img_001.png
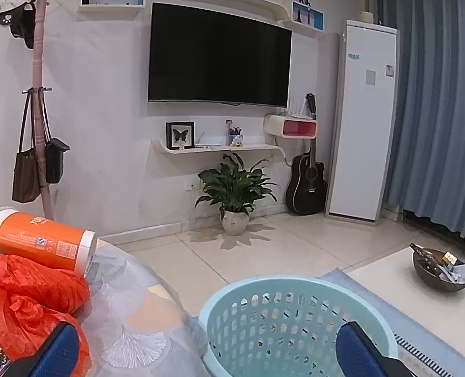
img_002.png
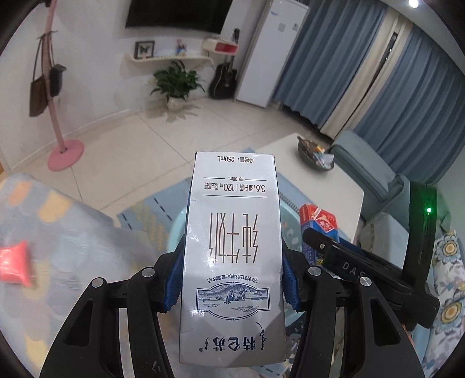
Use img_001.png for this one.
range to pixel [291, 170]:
2.6 metres
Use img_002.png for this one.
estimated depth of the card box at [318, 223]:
0.2 metres
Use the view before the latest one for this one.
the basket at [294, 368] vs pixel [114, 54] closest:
the basket at [294, 368]
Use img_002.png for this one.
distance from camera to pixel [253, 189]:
0.1 metres
